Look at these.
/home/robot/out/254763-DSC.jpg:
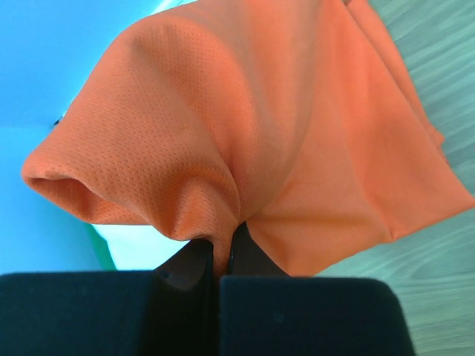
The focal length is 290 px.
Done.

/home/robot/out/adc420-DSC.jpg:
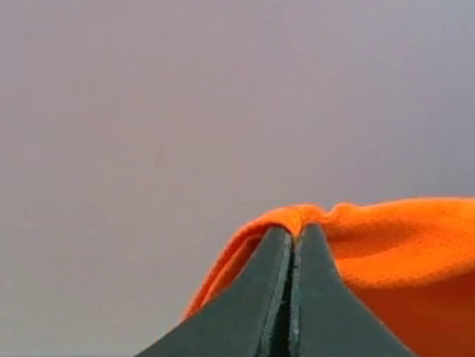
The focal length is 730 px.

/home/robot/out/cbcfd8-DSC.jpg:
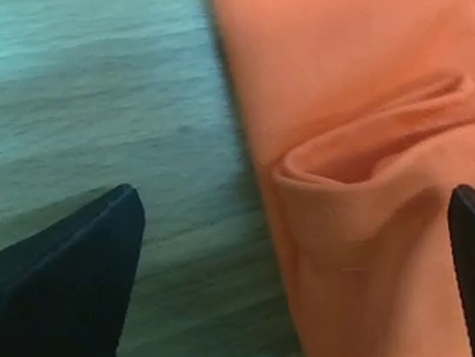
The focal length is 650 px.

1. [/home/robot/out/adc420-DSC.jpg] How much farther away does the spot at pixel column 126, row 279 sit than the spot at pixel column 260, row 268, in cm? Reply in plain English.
That's about 69.1 cm.
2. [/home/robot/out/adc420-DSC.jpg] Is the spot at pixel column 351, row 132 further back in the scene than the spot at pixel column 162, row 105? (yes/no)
Yes
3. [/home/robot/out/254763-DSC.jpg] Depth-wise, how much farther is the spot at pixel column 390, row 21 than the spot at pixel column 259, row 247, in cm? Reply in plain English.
Something like 12.1 cm.
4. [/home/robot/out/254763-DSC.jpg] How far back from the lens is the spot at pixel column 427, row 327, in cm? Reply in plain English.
I'd say 24.1 cm.
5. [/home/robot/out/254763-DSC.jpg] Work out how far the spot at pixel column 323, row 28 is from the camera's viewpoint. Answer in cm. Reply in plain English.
Depth: 20.3 cm.
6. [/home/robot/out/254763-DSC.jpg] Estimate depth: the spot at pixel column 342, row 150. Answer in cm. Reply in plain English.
It's 20.1 cm away.
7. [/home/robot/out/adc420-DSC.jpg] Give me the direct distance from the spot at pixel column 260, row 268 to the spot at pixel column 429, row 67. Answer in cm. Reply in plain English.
Best guess: 80.5 cm.
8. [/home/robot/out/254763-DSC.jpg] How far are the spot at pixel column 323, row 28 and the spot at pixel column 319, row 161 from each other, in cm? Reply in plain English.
It comes to 9.5 cm.
